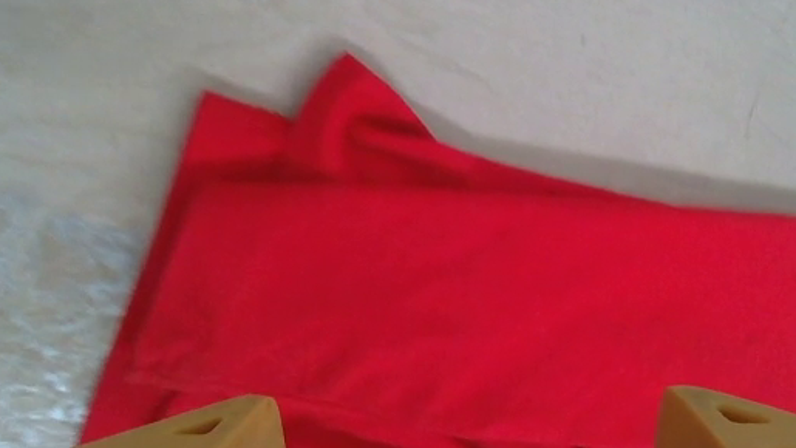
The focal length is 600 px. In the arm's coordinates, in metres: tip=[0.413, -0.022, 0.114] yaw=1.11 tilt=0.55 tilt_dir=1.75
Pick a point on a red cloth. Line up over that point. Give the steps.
Red cloth: at (467, 328)
Where the gripper would land: (333, 283)
Gap right in the picture ~ 0.042 m
Gap up in the picture ~ -0.019 m
Picture right, in the arm's axes = (cos(yaw), sin(yaw)) = (cos(1.11), sin(1.11)) = (0.445, 0.896)
Picture up, in the arm's axes = (-sin(yaw), cos(yaw)) = (-0.896, 0.445)
Move = gap right * picture right + gap up * picture up = 0.042 * (0.445, 0.896) + (-0.019) * (-0.896, 0.445) = (0.036, 0.029) m
Target = tip + move = (0.413, -0.022) + (0.036, 0.029) = (0.449, 0.007) m
Distance to move = sqrt(0.036**2 + 0.029**2) = 0.046 m
Lined up before moving (within 0.02 m)? 0.046 >= 0.02, so no
